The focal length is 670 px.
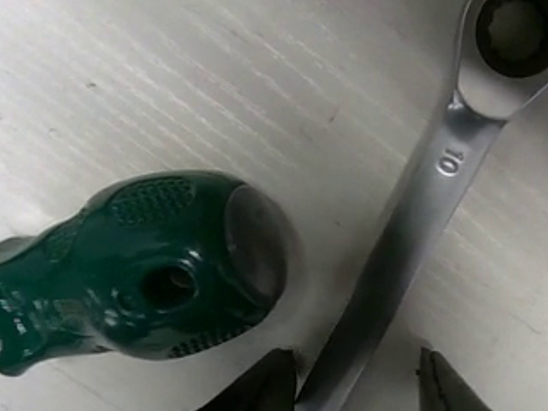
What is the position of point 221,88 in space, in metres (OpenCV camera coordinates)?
(-0.010, -0.023, 0.139)

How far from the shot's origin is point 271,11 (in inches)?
5.26

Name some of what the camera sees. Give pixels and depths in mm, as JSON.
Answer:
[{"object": "stubby green-handled screwdriver", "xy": [127, 278], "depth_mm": 117}]

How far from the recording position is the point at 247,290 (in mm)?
116

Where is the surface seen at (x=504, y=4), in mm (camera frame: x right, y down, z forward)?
(43, -38, 125)

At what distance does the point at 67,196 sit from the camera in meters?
0.149

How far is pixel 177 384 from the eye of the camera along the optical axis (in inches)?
6.11

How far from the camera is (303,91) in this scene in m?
0.136

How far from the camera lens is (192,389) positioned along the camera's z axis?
15.5 cm

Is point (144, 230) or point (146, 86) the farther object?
point (146, 86)

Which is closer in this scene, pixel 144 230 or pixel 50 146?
pixel 144 230

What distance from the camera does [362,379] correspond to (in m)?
0.147

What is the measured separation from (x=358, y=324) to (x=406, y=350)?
0.012m

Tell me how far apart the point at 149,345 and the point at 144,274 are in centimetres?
1.4

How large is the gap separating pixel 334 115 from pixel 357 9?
0.020 m

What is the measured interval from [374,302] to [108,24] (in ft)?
0.247

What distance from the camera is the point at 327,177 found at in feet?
0.454

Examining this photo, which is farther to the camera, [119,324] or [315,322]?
[315,322]
